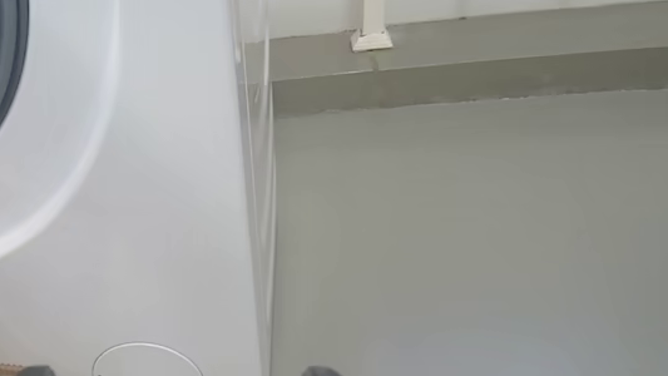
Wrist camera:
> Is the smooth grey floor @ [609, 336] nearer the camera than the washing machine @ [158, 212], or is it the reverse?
It's the washing machine.
